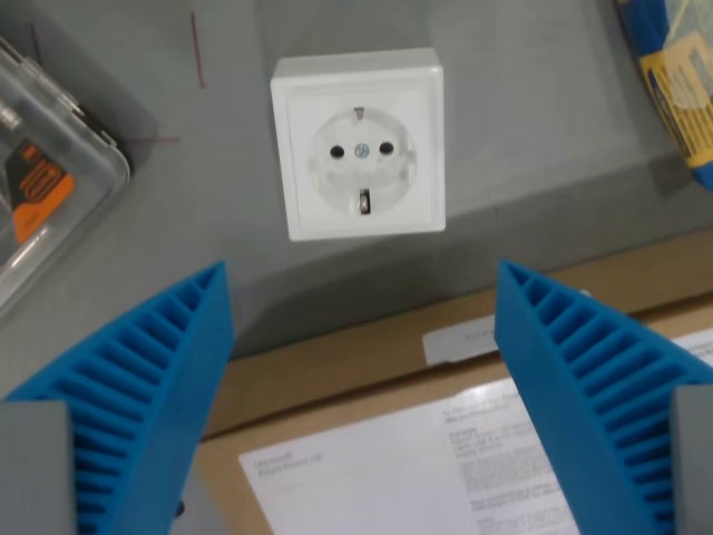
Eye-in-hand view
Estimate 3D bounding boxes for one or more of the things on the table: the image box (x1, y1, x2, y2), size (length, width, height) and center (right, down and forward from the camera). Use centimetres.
1. white power socket: [272, 49, 446, 241]; [6.2, 6.0, 5.0]; [0.2, -5.0, 26.6] cm

